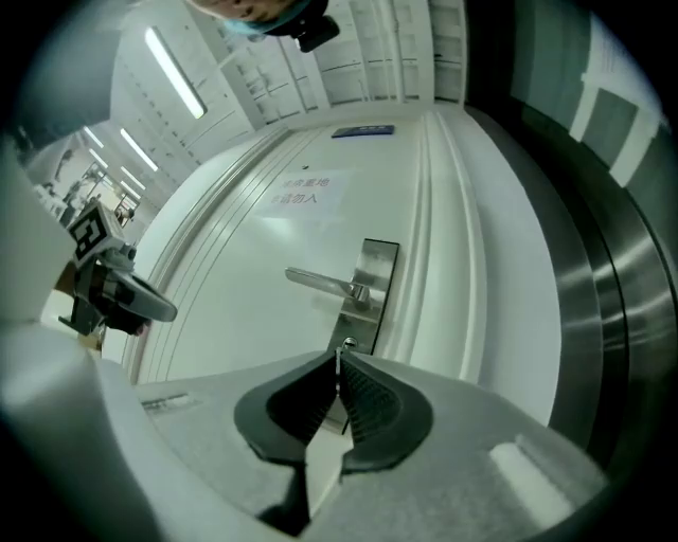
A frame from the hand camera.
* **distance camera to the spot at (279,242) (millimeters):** 375
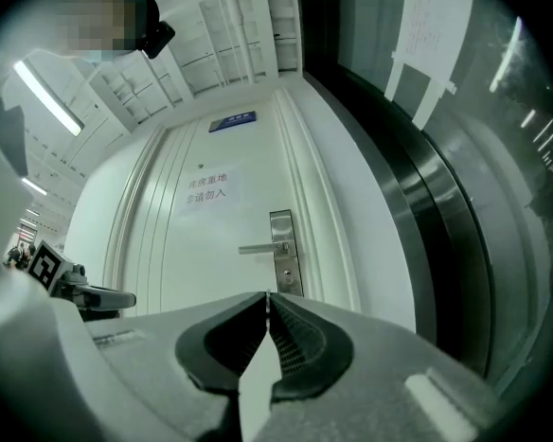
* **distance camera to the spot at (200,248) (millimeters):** 447
